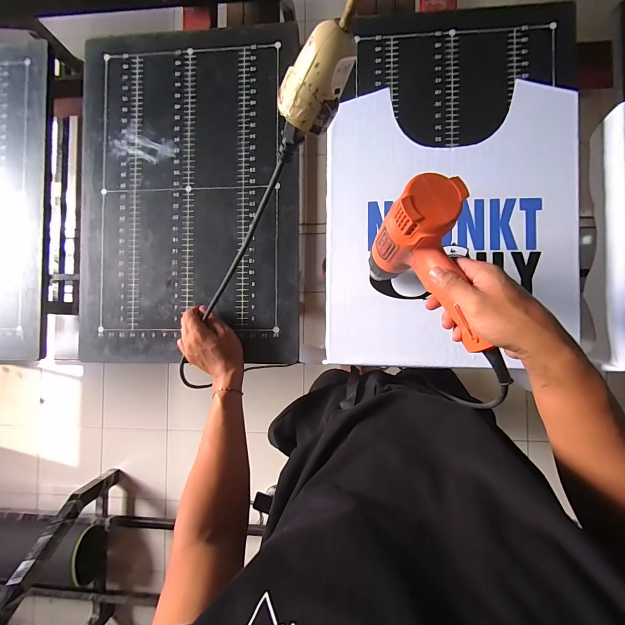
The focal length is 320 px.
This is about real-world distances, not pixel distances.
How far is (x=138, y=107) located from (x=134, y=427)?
161.9 centimetres

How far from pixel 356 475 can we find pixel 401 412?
0.096 meters

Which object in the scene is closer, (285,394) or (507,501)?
(507,501)

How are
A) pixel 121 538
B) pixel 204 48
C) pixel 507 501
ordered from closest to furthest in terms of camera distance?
pixel 507 501 → pixel 204 48 → pixel 121 538

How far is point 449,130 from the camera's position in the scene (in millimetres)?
543

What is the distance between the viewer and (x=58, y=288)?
1.563m

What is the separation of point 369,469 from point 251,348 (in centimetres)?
30.4

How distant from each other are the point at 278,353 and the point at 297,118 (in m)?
0.380

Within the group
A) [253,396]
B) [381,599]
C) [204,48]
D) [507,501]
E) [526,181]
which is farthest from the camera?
[253,396]

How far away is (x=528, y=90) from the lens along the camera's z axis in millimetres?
531

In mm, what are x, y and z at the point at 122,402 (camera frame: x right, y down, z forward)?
(-981, 463, 1666)

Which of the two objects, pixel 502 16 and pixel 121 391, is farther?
pixel 121 391

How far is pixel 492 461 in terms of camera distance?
11.22 inches

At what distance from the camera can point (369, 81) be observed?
21.98 inches

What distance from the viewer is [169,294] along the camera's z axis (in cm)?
57.3

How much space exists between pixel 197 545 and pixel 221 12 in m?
0.979

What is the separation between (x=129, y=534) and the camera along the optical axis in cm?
156.2

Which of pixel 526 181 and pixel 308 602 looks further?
pixel 526 181

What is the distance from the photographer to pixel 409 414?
372 millimetres

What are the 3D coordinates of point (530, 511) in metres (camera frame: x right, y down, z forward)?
(0.155, 0.141, 0.229)

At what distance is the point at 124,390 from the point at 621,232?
6.381 feet

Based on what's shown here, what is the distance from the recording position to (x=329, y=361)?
55.0 centimetres

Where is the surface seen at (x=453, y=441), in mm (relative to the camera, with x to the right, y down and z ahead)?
(140, 128, 320)
